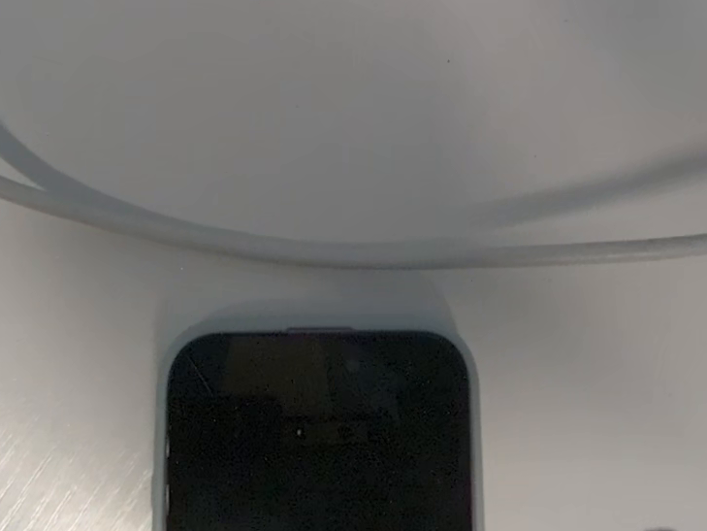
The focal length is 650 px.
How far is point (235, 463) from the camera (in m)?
0.147
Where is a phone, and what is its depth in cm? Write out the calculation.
Location: (319, 496)
Opposite edges: (162, 523), (474, 523)
Span in the image = 474 - 162 = 312 px
Physical span: about 7.1 cm
Distance from the camera = focal length * physical span / span in the image = 650 * 7.1 / 312 = 14.8 cm
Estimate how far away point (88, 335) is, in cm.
15.2
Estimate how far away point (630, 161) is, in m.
0.168
